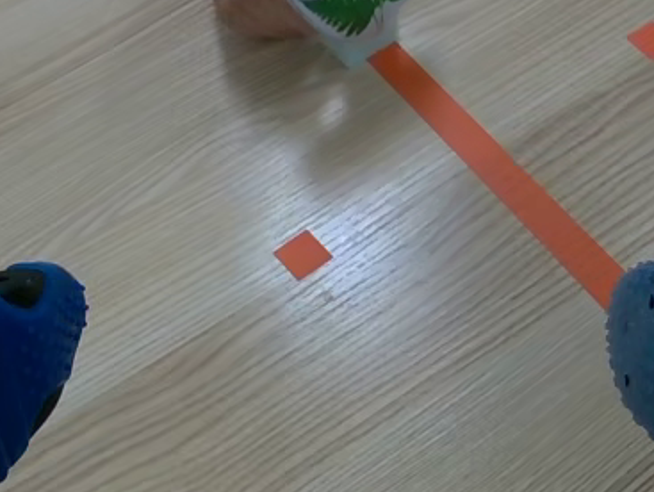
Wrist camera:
the surface at (x=626, y=70) depth from viewpoint	36 cm
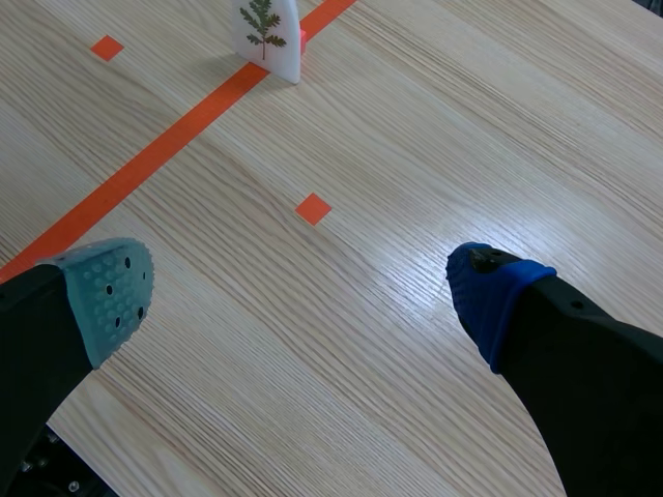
the surface at (x=62, y=409) depth from viewpoint	24 cm
